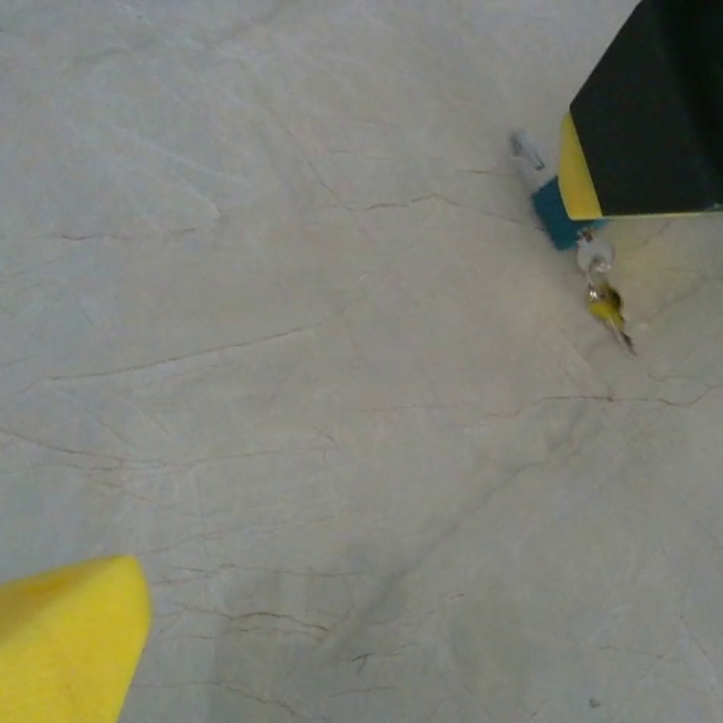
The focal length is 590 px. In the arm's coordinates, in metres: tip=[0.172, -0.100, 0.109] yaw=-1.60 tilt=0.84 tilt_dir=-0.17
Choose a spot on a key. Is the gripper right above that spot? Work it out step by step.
Key: at (610, 312)
Where the gripper would land: (394, 593)
Gap right in the image ≈ 0.079 m
Gap up in the image ≈ 0.098 m
Image right, in the arm's axes = (cos(yaw), sin(yaw)) = (cos(-1.60), sin(-1.60)) = (-0.029, -1.000)
Image up, in the arm's axes = (-sin(yaw), cos(yaw)) = (1.000, -0.029)
Move = gap right × image right + gap up × image up = 0.079 × (-0.029, -1.000) + 0.098 × (1.000, -0.029) = (0.096, -0.082) m
New position = tip + move = (0.172, -0.100) + (0.096, -0.082) = (0.268, -0.182) m
Length of the move = √(0.096² + (-0.082)²) = 0.126 m
Lined up (within 0.02 m)? 0.126 ≥ 0.02, so no
